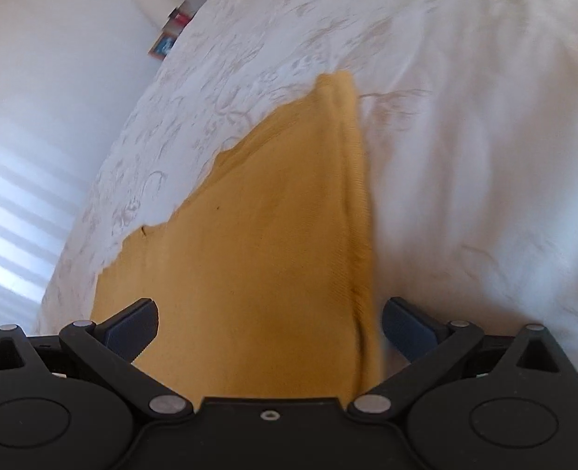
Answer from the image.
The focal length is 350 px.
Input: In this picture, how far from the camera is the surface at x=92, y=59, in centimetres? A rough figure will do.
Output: 128 cm from the camera.
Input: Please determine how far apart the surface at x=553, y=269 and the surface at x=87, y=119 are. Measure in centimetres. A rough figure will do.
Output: It's about 166 cm.
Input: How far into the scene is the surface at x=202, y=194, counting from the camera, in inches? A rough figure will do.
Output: Looks like 11 in.
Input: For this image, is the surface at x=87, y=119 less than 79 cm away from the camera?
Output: No
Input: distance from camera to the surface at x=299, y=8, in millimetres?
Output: Depth: 332 mm.
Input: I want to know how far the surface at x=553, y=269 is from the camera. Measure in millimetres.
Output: Around 78 mm.
